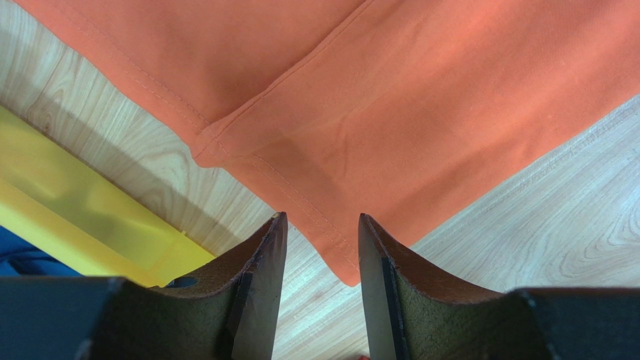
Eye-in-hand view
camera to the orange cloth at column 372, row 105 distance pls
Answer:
16.4 cm
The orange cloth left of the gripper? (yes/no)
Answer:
no
